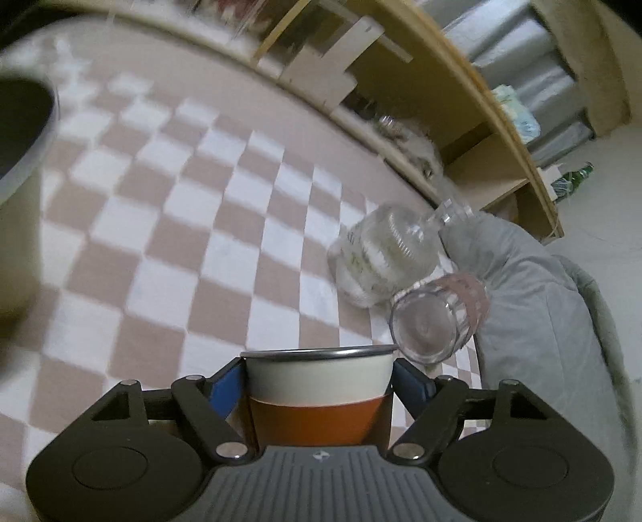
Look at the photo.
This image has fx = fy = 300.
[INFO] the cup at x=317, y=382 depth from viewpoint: 11.6 cm
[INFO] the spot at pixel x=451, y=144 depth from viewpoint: 83.4 cm
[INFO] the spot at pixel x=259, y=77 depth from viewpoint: 44.8 cm
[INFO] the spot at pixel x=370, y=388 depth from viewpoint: 12.1 cm
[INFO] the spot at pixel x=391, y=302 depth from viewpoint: 29.8 cm
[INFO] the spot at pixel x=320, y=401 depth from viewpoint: 11.6 cm
